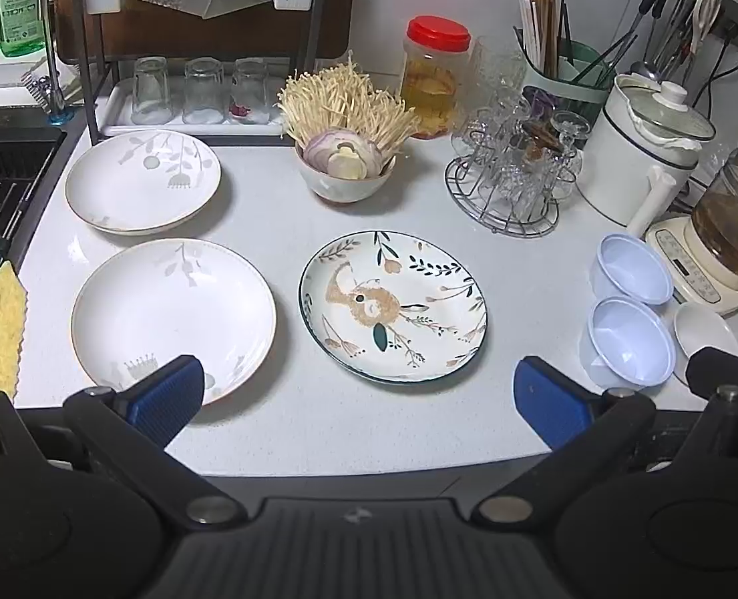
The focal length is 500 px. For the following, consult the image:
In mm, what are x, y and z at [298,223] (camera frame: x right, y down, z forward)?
(-80, -87, 563)

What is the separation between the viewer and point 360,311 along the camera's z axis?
0.492 metres

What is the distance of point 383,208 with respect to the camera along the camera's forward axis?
23.89 inches

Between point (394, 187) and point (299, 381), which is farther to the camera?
point (394, 187)

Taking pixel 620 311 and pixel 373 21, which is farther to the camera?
pixel 373 21

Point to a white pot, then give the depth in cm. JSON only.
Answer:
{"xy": [646, 154], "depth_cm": 59.3}

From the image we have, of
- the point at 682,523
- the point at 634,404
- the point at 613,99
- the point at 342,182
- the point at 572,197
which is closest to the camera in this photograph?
the point at 682,523

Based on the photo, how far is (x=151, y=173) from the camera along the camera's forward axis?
1.841ft

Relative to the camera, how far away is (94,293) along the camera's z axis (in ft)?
1.357

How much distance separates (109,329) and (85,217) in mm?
142

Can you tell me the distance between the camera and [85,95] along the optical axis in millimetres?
510

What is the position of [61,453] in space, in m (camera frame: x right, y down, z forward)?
(-0.059, 0.032, 0.081)

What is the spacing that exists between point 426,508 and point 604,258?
63.5 cm

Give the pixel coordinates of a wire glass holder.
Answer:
[515,181]

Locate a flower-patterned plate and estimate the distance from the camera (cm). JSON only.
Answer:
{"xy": [393, 304], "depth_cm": 50.5}

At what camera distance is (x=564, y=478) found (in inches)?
2.77

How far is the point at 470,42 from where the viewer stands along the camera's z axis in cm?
64.1

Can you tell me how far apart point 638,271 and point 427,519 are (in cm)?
65.3

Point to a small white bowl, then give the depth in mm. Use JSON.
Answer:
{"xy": [706, 331], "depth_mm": 546}

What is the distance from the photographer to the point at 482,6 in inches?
26.04

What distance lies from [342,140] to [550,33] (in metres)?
0.379
